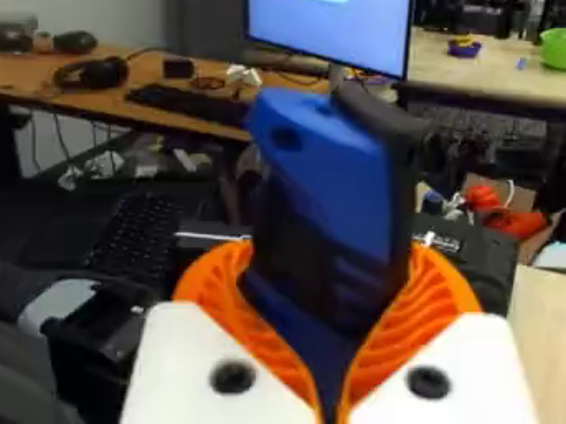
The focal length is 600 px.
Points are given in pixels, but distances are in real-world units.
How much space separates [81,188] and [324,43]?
2.632 feet

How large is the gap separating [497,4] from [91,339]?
215.10 inches

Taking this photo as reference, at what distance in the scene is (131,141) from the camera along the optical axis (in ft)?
10.593

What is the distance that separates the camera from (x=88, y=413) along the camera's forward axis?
1.298 ft

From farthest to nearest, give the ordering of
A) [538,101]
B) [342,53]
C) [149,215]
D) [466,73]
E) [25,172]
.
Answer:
[25,172]
[466,73]
[538,101]
[342,53]
[149,215]

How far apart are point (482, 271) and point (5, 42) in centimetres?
189.2

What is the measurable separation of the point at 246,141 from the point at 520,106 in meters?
1.143

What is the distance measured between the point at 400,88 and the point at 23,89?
125.2 centimetres

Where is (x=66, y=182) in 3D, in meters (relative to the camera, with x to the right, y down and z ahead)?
(-0.968, -0.134, 2.749)

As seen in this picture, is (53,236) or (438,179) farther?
(438,179)

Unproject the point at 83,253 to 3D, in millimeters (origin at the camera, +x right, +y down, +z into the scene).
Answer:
(-271, 56, 833)

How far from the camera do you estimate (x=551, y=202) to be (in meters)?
2.366

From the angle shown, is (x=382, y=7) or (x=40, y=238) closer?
(x=40, y=238)

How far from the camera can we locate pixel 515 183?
2.797 metres

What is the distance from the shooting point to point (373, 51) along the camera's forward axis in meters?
1.449

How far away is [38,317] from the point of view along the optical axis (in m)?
0.399

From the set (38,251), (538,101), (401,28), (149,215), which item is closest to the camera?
(38,251)

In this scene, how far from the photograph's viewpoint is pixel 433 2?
2918mm

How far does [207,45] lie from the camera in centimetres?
326.2

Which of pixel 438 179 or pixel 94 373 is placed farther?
pixel 438 179

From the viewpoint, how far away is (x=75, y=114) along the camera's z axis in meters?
1.621

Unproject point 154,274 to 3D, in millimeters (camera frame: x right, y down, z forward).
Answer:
(-165, 81, 784)

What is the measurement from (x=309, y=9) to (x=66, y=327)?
132.0 cm
